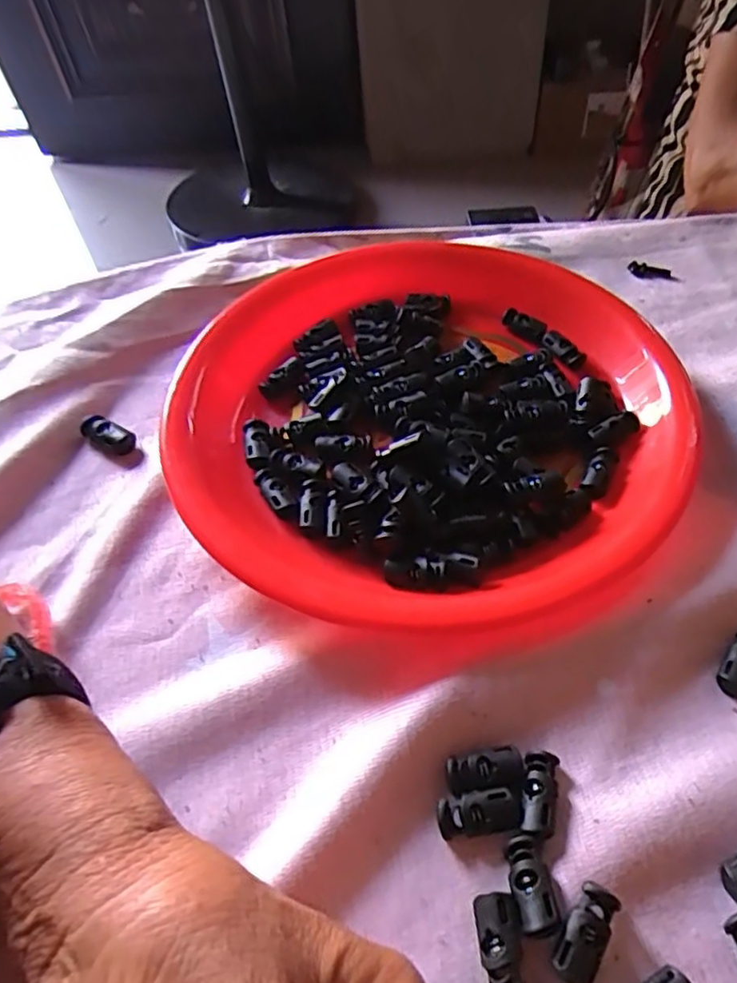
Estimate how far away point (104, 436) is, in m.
0.315
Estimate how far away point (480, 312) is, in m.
0.316
